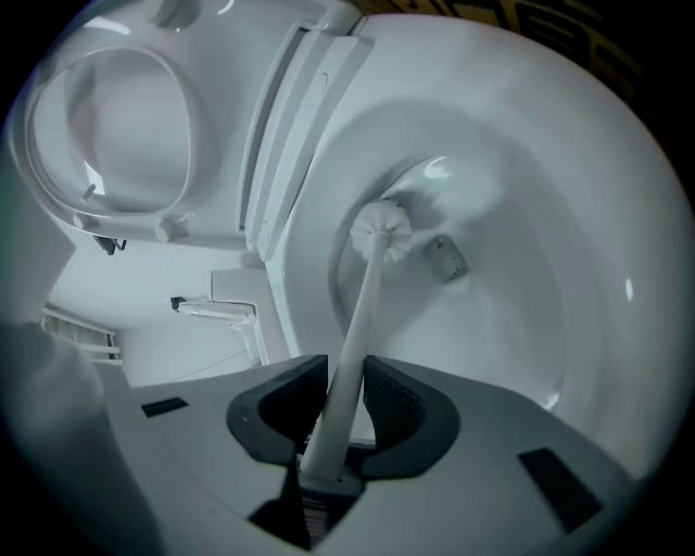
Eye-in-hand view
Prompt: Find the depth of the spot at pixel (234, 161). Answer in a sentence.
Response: I'd say 6.4 in.

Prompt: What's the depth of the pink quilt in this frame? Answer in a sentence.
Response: I'd need a view that shows the pink quilt, and this one doesn't.

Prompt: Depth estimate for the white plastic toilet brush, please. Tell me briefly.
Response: Looks like 4.8 in.

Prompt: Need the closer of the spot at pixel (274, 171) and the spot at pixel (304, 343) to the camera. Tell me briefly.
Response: The spot at pixel (274, 171), by the look of it.

